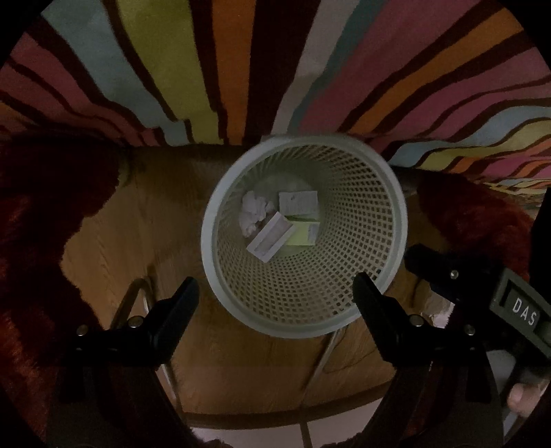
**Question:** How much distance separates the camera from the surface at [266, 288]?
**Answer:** 29.4 centimetres

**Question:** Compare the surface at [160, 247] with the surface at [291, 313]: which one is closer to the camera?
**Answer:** the surface at [291, 313]

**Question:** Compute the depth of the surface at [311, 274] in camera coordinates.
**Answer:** 35.1 centimetres

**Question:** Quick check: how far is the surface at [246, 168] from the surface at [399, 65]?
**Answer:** 15.2 centimetres

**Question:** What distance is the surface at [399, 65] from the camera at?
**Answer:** 6.9 centimetres

